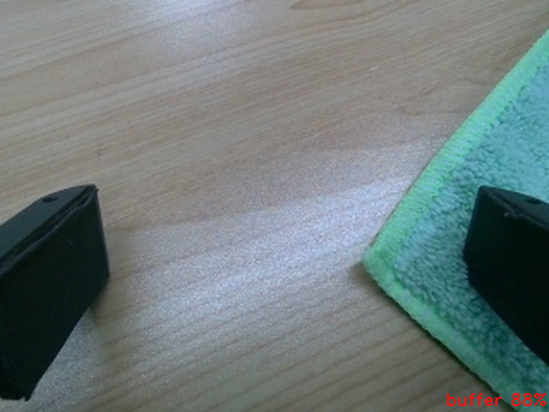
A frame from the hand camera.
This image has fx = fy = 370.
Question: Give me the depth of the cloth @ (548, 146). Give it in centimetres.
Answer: Around 10 cm

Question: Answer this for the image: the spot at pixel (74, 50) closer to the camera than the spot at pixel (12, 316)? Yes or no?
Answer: No

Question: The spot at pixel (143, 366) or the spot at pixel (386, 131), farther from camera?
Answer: The spot at pixel (386, 131)

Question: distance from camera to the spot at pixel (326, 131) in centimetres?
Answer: Around 11 cm

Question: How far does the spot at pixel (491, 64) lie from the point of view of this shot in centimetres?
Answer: Around 13 cm

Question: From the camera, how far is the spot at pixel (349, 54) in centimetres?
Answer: Around 13 cm

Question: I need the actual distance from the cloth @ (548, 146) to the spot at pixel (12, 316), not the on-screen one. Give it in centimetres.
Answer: Around 13 cm

